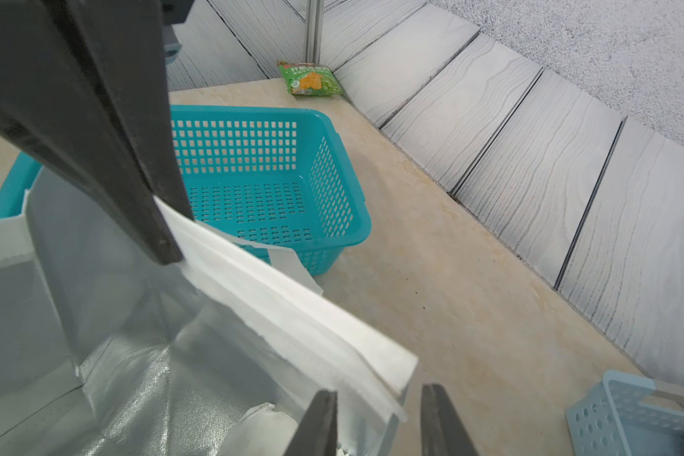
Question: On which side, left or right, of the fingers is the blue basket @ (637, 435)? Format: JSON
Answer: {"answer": "right"}

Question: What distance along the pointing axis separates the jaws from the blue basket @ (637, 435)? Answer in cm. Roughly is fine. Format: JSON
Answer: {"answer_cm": 16}

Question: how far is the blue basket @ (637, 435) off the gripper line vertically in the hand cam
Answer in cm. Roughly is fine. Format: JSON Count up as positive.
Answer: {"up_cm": -29}

